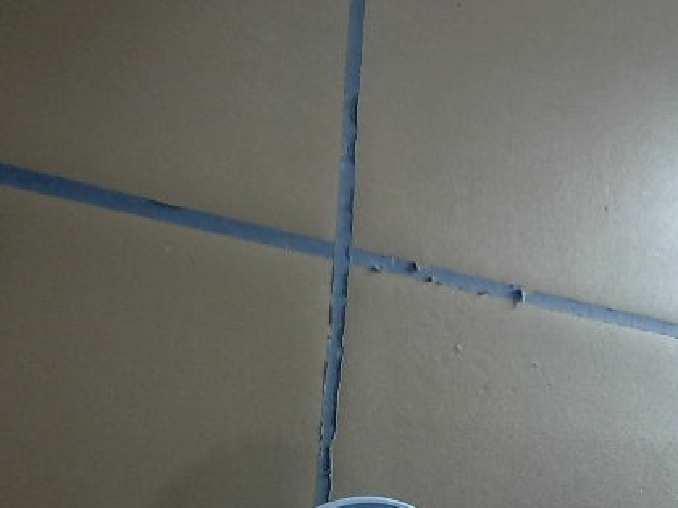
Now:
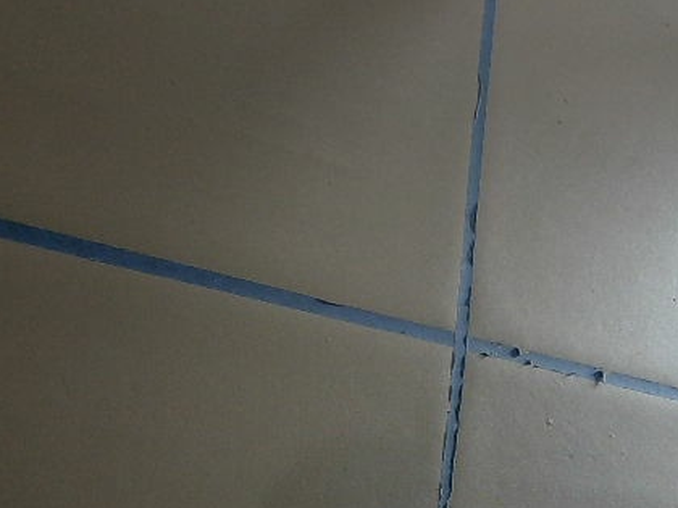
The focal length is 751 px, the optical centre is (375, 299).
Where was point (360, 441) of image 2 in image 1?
[213, 372]
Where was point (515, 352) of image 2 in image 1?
[412, 267]
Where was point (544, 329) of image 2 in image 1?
[449, 241]
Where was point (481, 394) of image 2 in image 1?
[371, 315]
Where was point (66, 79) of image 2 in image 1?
out of view
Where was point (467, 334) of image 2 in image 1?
[350, 245]
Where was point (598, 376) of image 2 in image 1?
[516, 296]
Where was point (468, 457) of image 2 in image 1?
[356, 389]
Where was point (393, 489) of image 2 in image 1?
[257, 429]
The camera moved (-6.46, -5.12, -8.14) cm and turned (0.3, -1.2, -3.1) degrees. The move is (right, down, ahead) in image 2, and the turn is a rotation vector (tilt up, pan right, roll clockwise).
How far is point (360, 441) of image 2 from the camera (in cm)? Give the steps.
Match in image 1: (213, 372)
Lens distortion: small
Corrected for the turn = (213, 372) rotated by (-0.3, 1.2, 3.1) degrees = (226, 367)
Parallax in x = 226 − 360 = -134 px
Pixels from centre = 226 − 375 = -149 px
Depth = (focal length × move right − pixels from centre × move ahead) ÷ parallax = (751 × (-6.46) − (-149) × (-8.14)) ÷ (-134) = (-4851.46 − 1212.86) ÷ (-134) = -6064.32 ÷ (-134) = 45.3 cm
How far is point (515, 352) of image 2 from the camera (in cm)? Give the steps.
Match in image 1: (412, 267)
Lens distortion: small
Corrected for the turn = (412, 267) rotated by (-0.3, 1.2, 3.1) degrees = (429, 273)
Parallax in x = 429 − 515 = -86 px
Pixels from centre = 429 − 375 = 54 px
Depth = (focal length × move right − pixels from centre × move ahead) ÷ parallax = (751 × (-6.46) − 54 × (-8.14)) ÷ (-86) = (-4851.46 − (-439.56)) ÷ (-86) = -4411.9 ÷ (-86) = 51.3 cm
